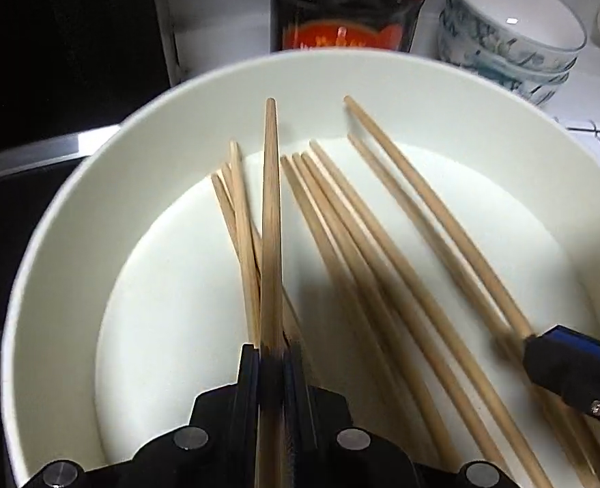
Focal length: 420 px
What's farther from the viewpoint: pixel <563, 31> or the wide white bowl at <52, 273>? Pixel <563, 31>, I'd say.
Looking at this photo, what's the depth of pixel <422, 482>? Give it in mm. 71 mm, roughly.
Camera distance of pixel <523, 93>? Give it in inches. It's roughly 10.6 in from the lens.
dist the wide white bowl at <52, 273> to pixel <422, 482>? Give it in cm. Roughly 14.3 cm in a straight line.
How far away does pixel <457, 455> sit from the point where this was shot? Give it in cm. Approximately 15.4 cm.
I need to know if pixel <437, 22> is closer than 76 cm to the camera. yes
